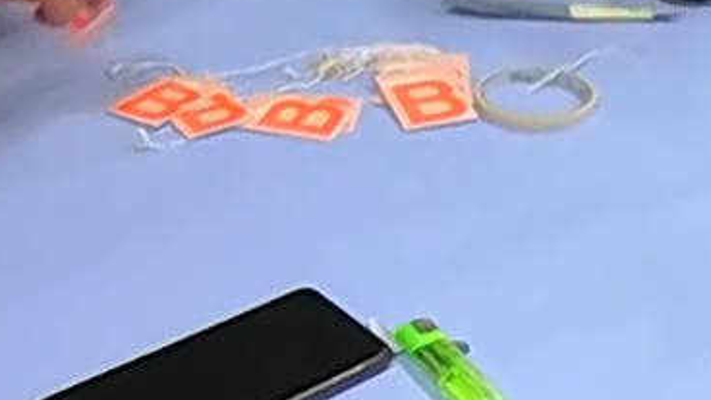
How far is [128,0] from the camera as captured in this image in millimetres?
1027

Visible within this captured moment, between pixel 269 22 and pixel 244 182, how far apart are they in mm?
371

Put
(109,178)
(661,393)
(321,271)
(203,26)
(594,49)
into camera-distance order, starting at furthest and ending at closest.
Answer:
(203,26) > (594,49) > (109,178) > (321,271) > (661,393)

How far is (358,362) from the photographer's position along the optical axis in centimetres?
60.9

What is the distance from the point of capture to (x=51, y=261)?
2.217 ft

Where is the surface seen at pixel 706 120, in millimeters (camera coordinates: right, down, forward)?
(243, -55, 837)

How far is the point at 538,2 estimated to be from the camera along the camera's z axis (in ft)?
3.450

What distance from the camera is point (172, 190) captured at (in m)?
0.759

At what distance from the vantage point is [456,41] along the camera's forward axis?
1028mm

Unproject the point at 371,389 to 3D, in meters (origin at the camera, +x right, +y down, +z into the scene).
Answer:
(0.008, 0.095, 0.598)

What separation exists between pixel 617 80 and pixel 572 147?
0.116 metres

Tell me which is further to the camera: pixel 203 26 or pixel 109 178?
pixel 203 26

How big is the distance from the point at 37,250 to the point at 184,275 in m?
0.094

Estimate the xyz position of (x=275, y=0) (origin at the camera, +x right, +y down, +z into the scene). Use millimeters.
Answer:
(-75, -186, 1127)

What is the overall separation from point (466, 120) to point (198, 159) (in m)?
0.192

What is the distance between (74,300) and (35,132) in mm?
233

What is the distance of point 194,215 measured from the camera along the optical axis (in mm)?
727

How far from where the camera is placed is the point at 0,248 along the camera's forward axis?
692 millimetres

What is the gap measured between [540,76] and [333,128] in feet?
0.550

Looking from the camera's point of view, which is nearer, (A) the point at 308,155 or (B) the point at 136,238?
(B) the point at 136,238

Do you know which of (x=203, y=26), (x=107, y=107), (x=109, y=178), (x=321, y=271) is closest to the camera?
(x=321, y=271)

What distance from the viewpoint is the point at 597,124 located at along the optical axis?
846 millimetres

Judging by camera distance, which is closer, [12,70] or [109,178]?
[109,178]
